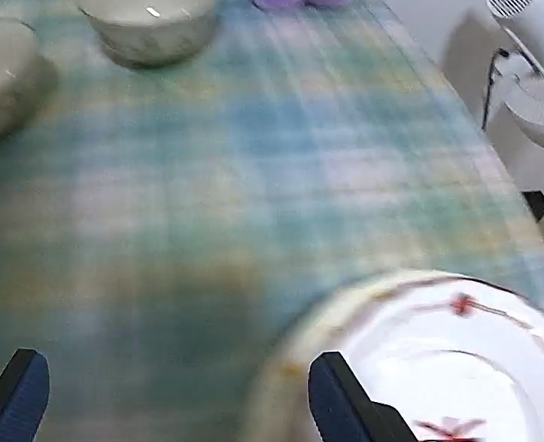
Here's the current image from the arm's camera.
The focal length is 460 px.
the spot at (339, 114) farther than the top plate near (504, 385) by:
6 inches
Euclidean the top plate near (504, 385)–the spot at (174, 424):
7 inches
the spot at (174, 424) depth value:
9 inches
